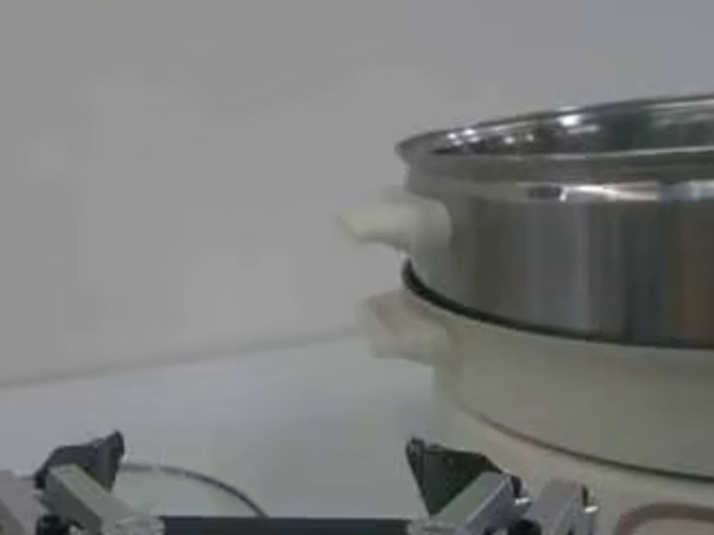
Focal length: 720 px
What is the distance between the camera and the spot at (227,81)?
A: 107.8 cm
B: 66.6 cm
-> B
How far is the spot at (425,46) to the spot at (271,309)?
A: 29.7 cm
B: 15.7 cm
-> A
How far is the spot at (425,46) from where the picture was taken?
A: 101.5 cm
B: 70.2 cm
-> B
Could you estimate how far the spot at (131,253) is from the camera?
A: 33.7 cm
B: 68.3 cm
-> B
Does the spot at (170,116) appear closer to the camera than the spot at (675,444) in this picture?
A: Yes
B: No
-> B
Please report the distance between the lens and the spot at (423,5).
A: 22.9 cm
B: 69.2 cm
C: 33.1 cm
D: 47.9 cm
-> B
